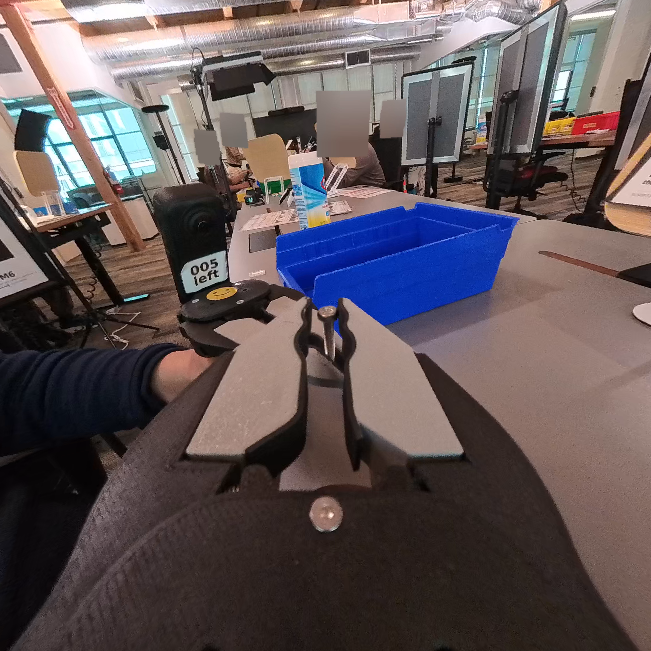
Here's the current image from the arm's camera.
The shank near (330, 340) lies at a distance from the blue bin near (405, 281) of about 22 centimeters.
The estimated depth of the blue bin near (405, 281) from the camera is 34 centimeters.
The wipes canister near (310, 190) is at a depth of 67 centimeters.
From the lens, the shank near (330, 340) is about 15 centimeters away.
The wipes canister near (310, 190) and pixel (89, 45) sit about 620 centimeters from each other.
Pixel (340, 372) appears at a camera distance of 15 centimeters.
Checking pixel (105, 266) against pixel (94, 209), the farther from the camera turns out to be pixel (105, 266).
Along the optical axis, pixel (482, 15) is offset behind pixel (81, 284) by 150 centimeters.
